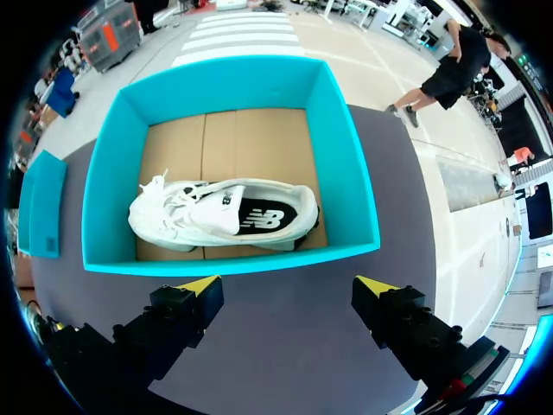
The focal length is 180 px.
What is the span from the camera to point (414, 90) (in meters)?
1.10

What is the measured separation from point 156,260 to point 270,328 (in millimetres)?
231

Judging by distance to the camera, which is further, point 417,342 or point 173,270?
point 173,270

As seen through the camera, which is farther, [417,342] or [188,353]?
[188,353]

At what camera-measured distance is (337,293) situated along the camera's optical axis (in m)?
0.30

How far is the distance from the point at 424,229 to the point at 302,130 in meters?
0.37

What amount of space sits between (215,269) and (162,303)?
0.09 metres

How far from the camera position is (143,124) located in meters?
0.26

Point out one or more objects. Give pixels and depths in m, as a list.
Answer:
- white shoe (223,214): 0.184 m

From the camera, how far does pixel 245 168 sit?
305 millimetres

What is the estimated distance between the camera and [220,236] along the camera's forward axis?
18.4cm

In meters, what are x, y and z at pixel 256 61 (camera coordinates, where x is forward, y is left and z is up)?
(0.208, 0.050, 0.235)

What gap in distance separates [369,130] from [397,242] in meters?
0.27

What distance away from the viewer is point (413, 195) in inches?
14.58

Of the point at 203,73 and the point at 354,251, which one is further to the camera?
the point at 203,73

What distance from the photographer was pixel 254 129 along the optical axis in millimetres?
320

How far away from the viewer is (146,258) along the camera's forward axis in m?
0.25

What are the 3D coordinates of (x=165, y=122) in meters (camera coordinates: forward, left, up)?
(0.290, 0.265, 0.194)
